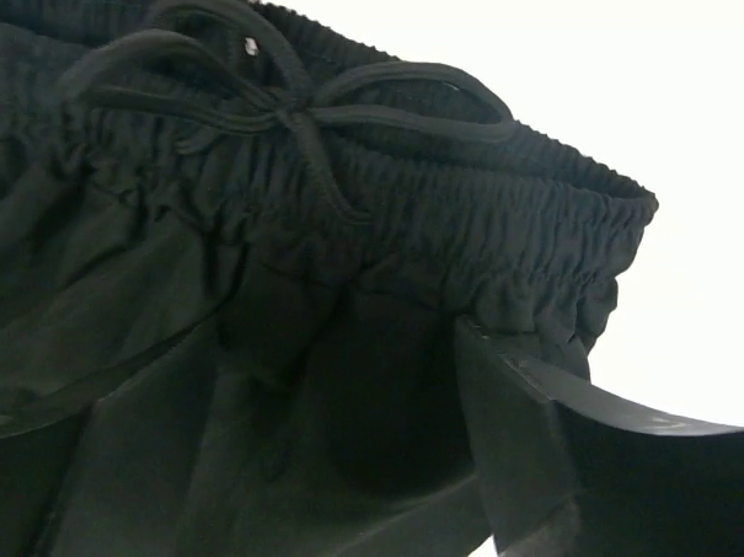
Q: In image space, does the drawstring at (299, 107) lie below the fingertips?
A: No
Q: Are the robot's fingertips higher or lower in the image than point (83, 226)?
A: Lower
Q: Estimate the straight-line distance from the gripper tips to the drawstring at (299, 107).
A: Roughly 6.5 cm
